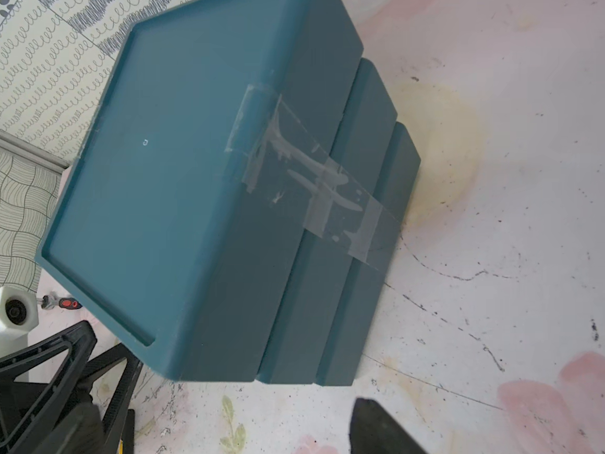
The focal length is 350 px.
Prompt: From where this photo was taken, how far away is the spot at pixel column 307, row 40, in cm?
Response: I'd estimate 17.9 cm.

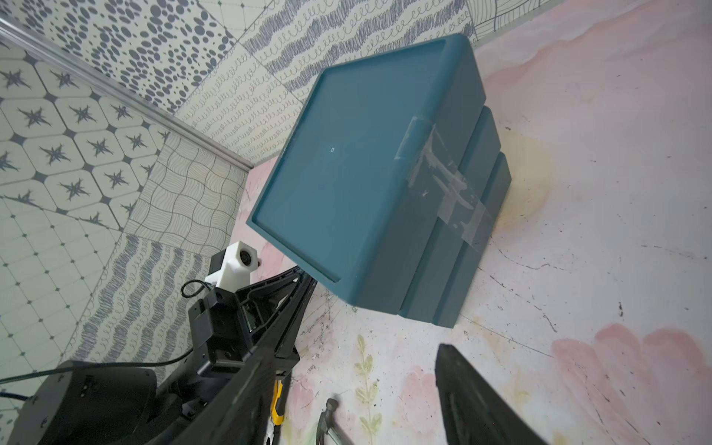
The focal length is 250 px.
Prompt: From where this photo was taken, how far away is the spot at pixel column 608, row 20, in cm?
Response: I'd estimate 33.4 cm.

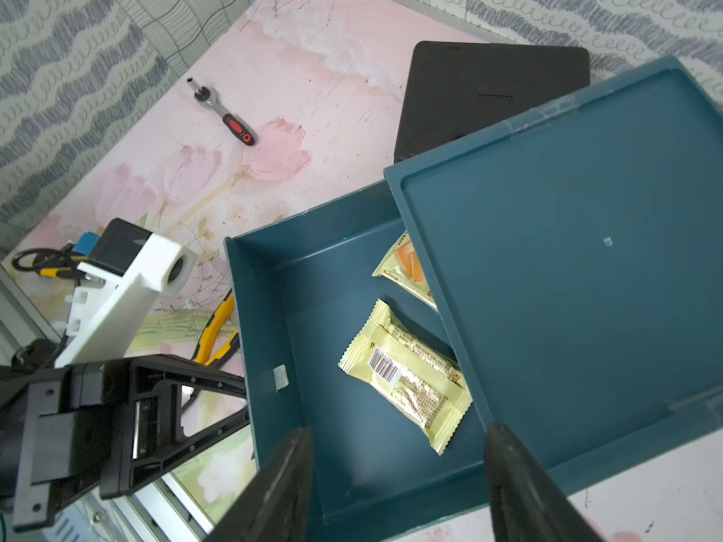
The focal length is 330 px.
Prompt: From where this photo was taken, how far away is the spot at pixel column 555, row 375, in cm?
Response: I'd estimate 15.7 cm.

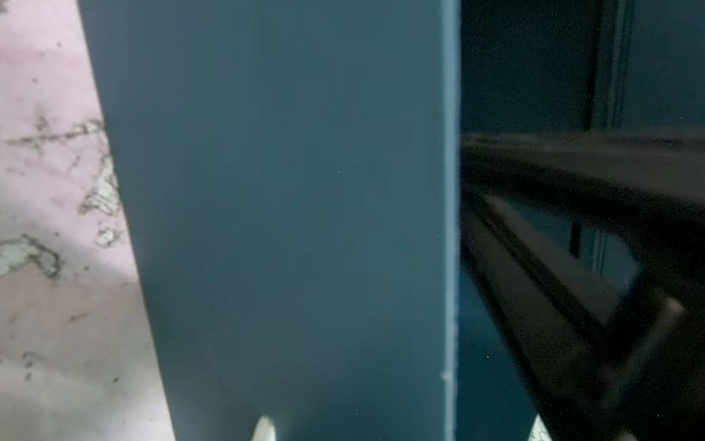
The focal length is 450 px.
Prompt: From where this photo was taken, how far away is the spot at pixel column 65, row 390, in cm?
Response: I'd estimate 8.2 cm.

